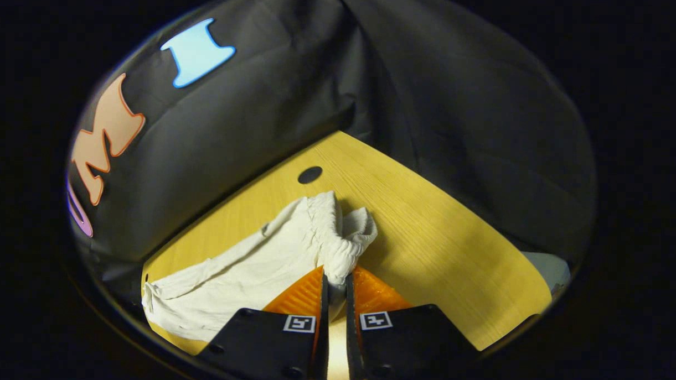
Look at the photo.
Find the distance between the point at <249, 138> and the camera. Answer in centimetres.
around 39.2 cm
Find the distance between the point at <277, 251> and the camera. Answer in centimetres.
around 21.1 cm
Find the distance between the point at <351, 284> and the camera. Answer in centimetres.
around 10.2 cm
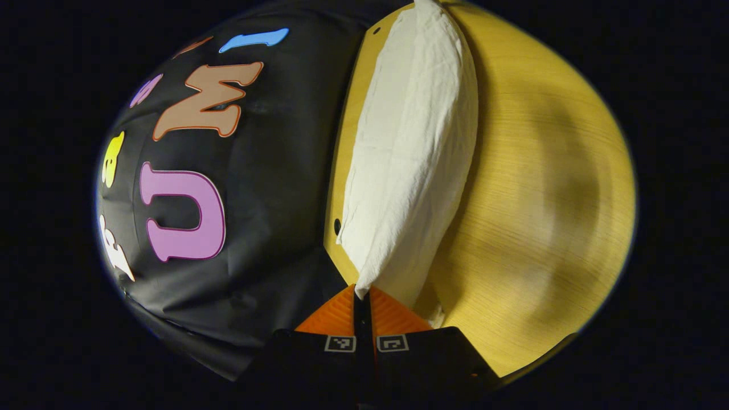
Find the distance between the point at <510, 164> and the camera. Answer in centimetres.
around 13.3 cm
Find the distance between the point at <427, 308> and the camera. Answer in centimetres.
around 22.0 cm
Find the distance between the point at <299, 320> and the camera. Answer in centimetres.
around 54.7 cm
